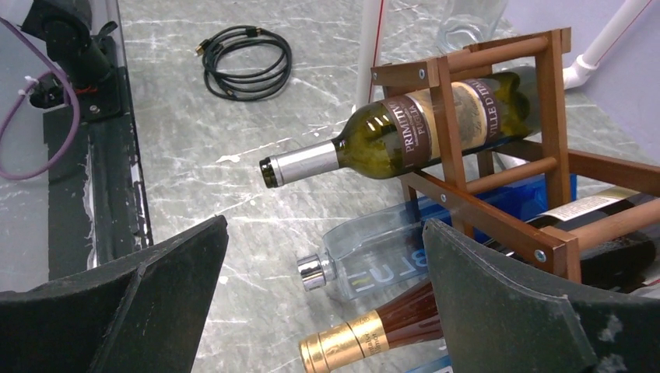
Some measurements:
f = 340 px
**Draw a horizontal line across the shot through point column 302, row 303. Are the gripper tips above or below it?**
Above.

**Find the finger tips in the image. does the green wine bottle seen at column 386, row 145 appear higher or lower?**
Higher.

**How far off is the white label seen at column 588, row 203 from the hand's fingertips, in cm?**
Roughly 24cm.

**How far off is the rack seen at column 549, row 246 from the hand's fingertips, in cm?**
Roughly 13cm.

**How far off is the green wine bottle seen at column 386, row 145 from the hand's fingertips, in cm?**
Roughly 16cm.

